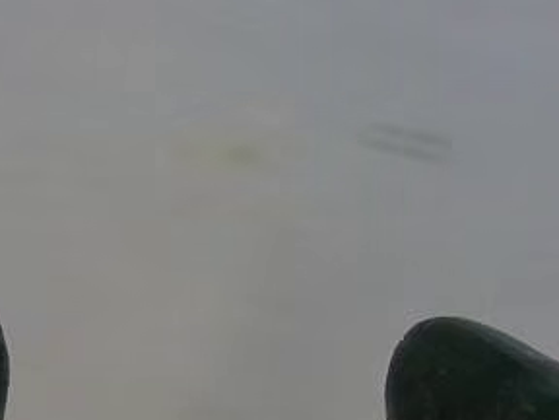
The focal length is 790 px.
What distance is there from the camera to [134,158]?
42.9cm

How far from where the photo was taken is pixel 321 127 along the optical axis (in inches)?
16.15

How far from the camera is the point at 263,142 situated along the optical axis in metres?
0.417

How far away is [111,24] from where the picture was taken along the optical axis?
394mm

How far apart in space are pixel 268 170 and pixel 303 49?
67mm

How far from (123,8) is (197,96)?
56 millimetres

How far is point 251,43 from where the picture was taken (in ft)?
1.288

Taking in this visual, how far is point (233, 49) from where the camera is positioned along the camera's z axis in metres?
0.395

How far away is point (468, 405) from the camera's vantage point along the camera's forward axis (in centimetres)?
9.0

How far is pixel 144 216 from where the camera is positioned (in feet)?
1.467

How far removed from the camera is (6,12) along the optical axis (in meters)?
0.397

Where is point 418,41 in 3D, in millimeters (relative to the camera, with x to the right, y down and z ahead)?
(62, -75, 385)

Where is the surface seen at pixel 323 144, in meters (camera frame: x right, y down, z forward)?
(0.021, -0.032, 0.415)

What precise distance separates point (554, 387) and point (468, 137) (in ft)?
1.097

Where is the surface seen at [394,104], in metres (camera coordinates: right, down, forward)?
(0.054, -0.049, 0.401)

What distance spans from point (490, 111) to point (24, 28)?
0.763ft
